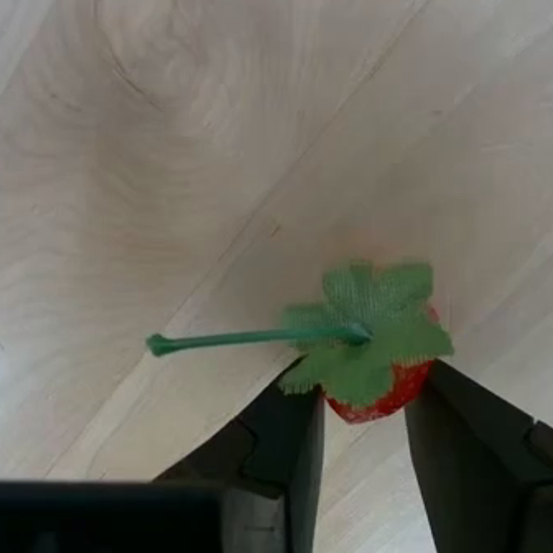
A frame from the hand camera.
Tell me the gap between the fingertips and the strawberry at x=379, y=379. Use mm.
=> approximately 15 mm
